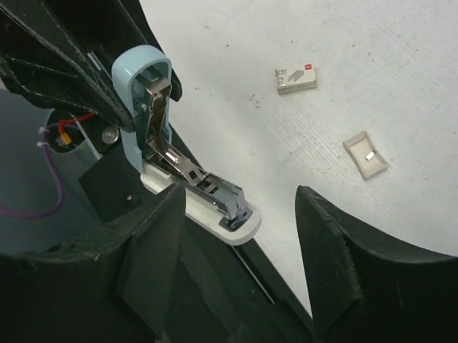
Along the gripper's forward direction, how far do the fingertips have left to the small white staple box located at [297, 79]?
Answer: About 0.258 m, forward only.
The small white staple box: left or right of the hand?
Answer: Right, judging by the image.
